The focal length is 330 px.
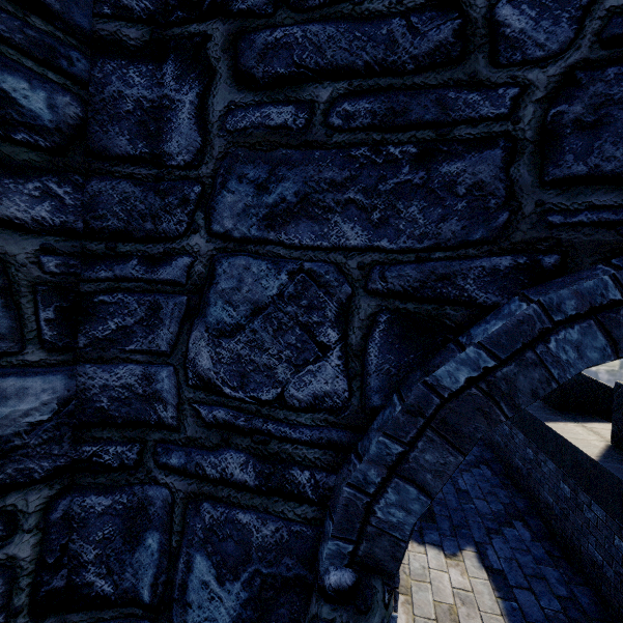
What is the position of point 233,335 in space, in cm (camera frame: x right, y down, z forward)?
(-35, 11, 152)

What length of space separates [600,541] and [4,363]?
6458mm

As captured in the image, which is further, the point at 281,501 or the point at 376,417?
the point at 281,501

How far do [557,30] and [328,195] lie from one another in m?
1.03

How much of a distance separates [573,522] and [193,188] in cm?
672

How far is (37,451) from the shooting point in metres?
1.47

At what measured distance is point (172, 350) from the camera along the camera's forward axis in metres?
1.59

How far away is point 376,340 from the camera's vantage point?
137 centimetres

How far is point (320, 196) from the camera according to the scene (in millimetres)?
1419

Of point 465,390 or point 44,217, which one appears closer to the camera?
point 465,390

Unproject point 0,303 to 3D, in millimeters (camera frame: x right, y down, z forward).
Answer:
(-1229, -34, 1343)

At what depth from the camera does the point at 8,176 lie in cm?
134

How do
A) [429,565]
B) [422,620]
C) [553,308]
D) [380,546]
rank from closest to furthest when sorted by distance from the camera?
1. [553,308]
2. [380,546]
3. [422,620]
4. [429,565]

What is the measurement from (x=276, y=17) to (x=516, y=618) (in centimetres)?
613

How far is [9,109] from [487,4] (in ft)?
6.27

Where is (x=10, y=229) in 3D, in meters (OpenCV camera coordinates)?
(-1.20, -0.33, 1.35)

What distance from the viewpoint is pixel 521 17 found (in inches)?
48.6

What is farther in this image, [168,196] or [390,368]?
[168,196]

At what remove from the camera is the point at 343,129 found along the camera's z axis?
1394mm

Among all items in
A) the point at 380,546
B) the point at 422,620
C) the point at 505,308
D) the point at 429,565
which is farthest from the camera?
the point at 429,565

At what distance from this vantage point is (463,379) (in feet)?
3.96

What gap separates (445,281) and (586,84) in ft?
2.85

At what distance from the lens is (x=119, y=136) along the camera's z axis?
1564 millimetres
